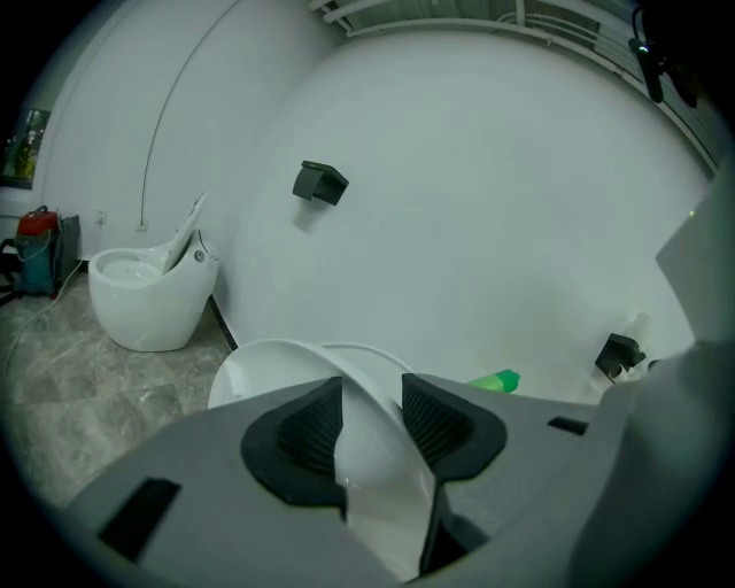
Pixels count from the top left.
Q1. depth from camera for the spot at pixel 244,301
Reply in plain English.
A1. Depth: 83.5 centimetres.

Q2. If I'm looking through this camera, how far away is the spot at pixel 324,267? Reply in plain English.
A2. Roughly 60.3 centimetres.

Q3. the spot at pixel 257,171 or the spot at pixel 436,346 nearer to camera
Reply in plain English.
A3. The spot at pixel 436,346 is nearer the lens.

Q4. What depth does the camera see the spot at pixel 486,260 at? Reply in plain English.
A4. Close to 39.2 centimetres.

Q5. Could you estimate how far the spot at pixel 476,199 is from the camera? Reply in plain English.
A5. That's 39.8 centimetres.

